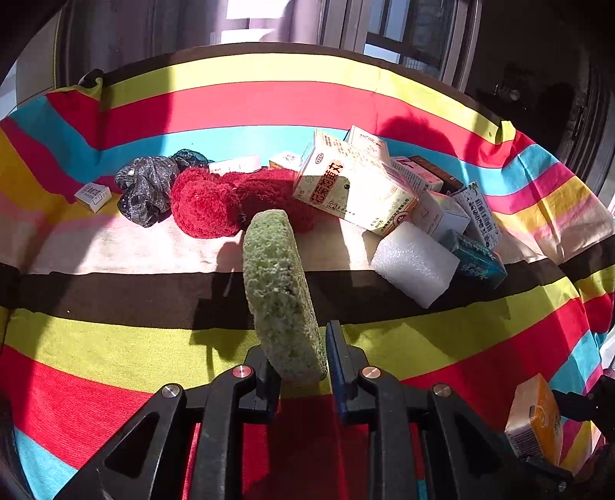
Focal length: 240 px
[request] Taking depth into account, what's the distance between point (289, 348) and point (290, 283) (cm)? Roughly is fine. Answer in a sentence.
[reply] The distance from point (289, 348) to point (290, 283) is 2 cm.
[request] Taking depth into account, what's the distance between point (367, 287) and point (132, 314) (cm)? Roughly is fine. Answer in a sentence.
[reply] The distance from point (367, 287) to point (132, 314) is 16 cm.
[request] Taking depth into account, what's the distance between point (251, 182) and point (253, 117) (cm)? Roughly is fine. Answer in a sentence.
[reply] The distance from point (251, 182) to point (253, 117) is 15 cm.
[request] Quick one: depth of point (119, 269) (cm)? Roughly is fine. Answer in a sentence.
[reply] Point (119, 269) lies at roughly 14 cm from the camera.
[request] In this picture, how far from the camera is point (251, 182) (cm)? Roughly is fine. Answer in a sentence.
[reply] From where the picture was taken, point (251, 182) is about 16 cm away.
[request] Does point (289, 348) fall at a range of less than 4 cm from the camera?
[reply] nope
